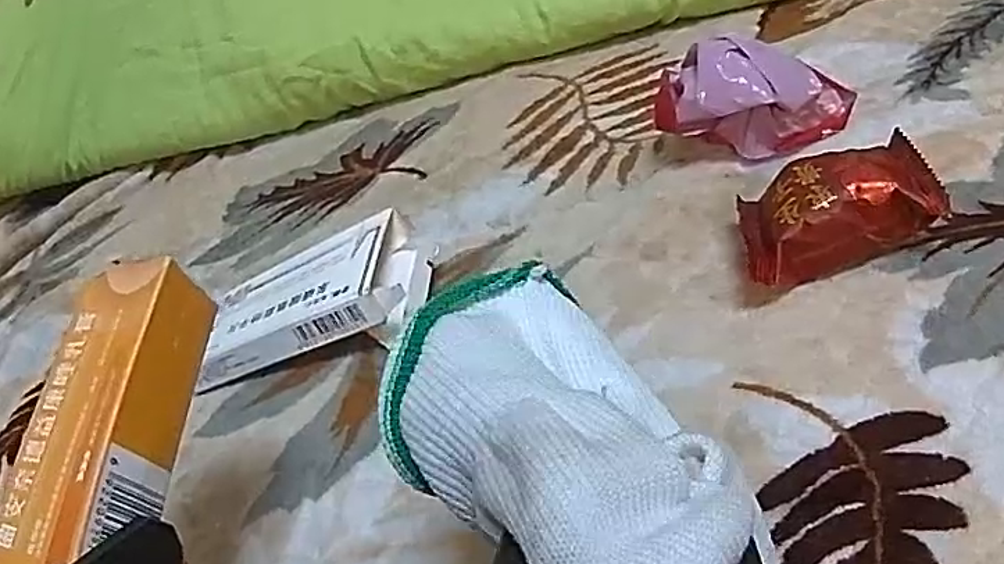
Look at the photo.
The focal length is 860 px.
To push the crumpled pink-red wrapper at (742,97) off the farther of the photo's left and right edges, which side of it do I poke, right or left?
Right.
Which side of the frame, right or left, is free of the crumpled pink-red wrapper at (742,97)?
Left.
